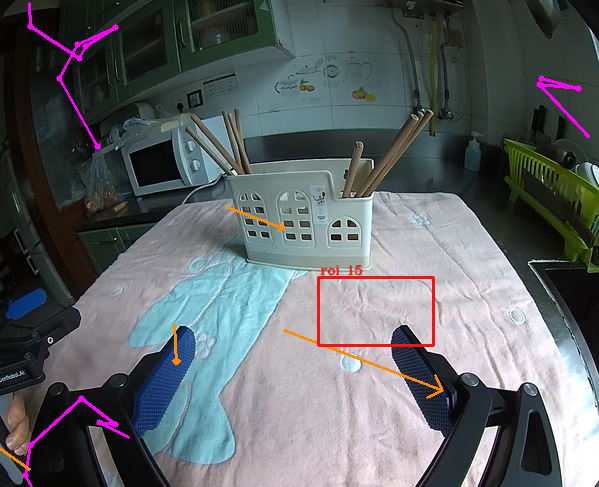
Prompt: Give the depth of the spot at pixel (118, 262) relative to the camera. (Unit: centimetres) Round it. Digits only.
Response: 45

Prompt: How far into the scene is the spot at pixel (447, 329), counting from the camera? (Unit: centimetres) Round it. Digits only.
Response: 23

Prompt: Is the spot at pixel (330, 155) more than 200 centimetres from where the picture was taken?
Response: No.

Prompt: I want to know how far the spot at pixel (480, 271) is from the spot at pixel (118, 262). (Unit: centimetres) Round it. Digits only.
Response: 69

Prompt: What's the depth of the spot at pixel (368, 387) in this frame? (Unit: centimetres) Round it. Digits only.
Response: 20

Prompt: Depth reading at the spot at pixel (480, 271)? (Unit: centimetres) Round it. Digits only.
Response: 30

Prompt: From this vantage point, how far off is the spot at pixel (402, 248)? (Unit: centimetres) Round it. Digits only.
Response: 38

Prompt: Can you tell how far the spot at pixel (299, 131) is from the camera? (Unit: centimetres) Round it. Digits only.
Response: 106

